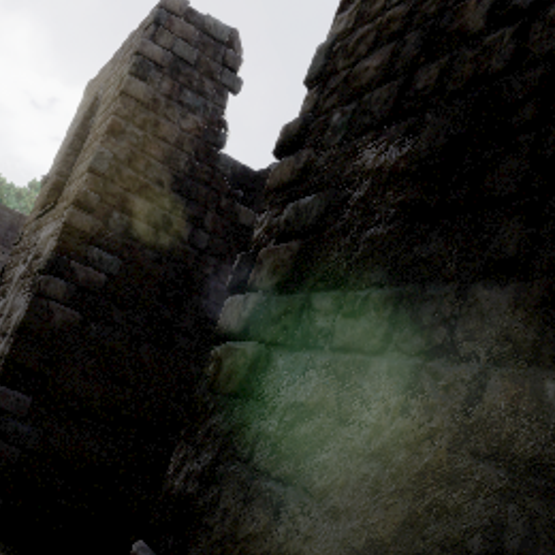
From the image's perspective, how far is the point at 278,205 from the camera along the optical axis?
5.78 m

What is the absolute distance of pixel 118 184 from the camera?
41.3 feet

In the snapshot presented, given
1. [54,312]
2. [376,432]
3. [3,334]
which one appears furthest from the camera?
[3,334]

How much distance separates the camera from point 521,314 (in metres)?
3.12

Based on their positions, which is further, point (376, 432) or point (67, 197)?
point (67, 197)

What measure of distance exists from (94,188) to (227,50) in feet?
13.5

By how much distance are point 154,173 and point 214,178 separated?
1.29 m

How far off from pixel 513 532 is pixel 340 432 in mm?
1237

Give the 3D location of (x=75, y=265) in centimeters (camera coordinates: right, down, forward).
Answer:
(-368, -22, 1205)

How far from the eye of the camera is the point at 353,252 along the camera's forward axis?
4.48 m

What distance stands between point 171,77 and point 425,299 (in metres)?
10.8

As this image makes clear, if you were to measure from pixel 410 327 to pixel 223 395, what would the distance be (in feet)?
6.36

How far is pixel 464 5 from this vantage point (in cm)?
464

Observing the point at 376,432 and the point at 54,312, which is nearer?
the point at 376,432

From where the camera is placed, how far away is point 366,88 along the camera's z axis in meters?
5.35

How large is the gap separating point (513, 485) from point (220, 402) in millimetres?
2709

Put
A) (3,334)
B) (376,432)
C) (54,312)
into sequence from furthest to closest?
(3,334), (54,312), (376,432)

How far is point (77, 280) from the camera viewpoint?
39.6ft

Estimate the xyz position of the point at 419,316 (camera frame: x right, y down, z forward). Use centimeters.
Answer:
(72, 20, 370)

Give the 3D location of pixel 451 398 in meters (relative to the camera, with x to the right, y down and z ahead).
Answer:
(0.78, 0.55, 3.28)

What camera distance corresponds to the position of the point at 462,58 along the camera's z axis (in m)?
4.39

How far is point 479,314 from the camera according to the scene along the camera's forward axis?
335 centimetres

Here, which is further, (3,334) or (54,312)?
(3,334)
